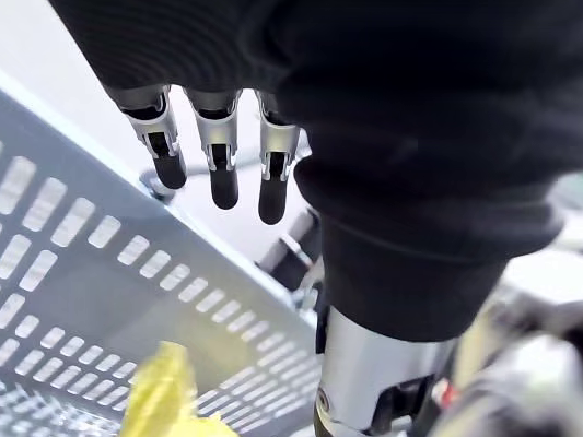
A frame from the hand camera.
How far does the camera sit from the point at (185, 296)? -> 20.6 cm.
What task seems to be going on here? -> A robot hand seems to be picking up or placing items at a slotted basket.
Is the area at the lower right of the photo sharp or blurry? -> Blurry
How far does the slotted basket wall located at (27, 246) lie from the point of view of this shot? -> 16.7 cm.
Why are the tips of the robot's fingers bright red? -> They aren't red; they're black.
Find the distance between the point at (421, 215) and the slotted basket wall located at (27, 246). -> 19.0 cm.
